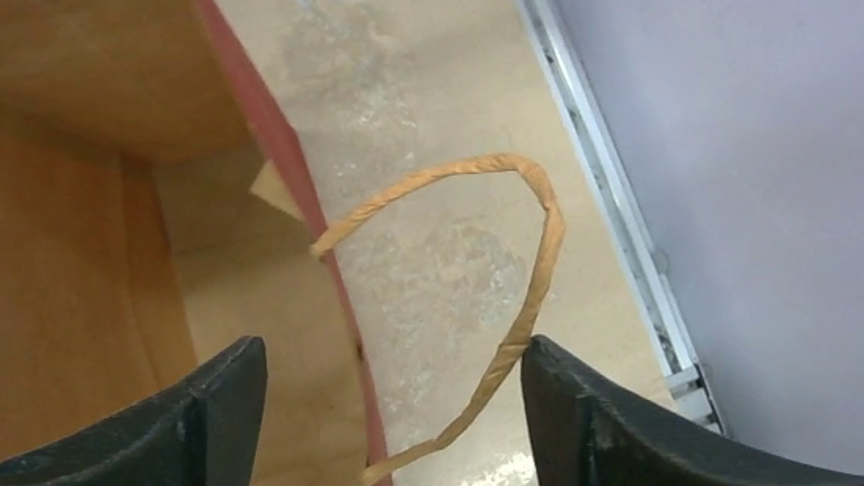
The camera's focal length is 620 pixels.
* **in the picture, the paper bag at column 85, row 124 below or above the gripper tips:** Above
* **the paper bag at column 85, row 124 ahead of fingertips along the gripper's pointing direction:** 19.4 cm
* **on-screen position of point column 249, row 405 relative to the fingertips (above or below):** Below
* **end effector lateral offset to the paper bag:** Left 16.8 cm
